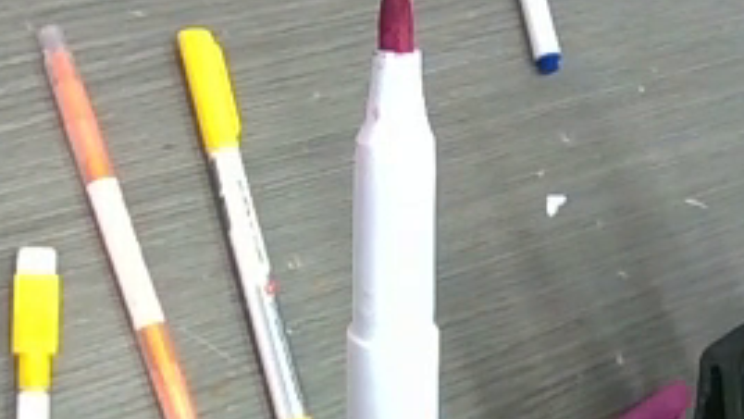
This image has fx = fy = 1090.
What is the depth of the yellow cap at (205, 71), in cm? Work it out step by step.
Physical span ≈ 4.1 cm
Edge pixels: (195, 29), (225, 147)
Span in the image = √((225 − 195)² + (147 − 29)²) = 122 px
Depth = focal length × physical span ÷ span in the image = 1090 × 4.1 ÷ 122 = 36.6 cm
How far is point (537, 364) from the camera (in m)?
0.392
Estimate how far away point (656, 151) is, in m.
0.429
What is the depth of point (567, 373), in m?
0.396
